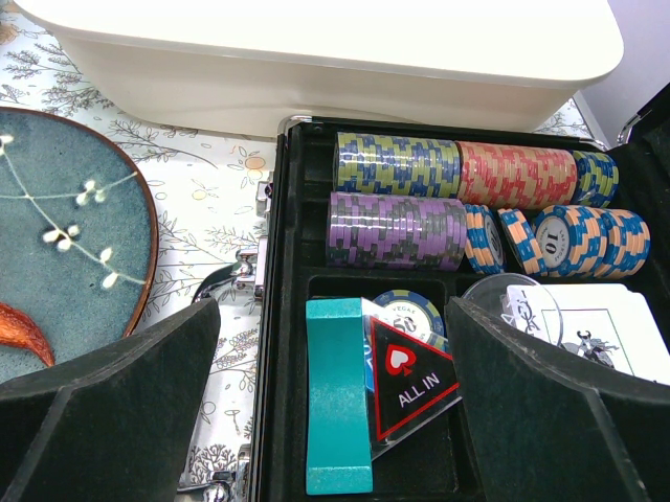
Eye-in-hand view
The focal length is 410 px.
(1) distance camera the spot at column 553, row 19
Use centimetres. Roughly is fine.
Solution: about 25 centimetres
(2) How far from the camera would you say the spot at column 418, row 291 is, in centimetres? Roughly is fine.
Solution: about 21 centimetres
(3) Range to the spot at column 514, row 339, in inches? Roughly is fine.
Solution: about 4 inches
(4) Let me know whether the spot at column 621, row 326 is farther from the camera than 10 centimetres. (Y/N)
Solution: Y
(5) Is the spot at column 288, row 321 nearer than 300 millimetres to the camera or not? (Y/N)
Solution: Y
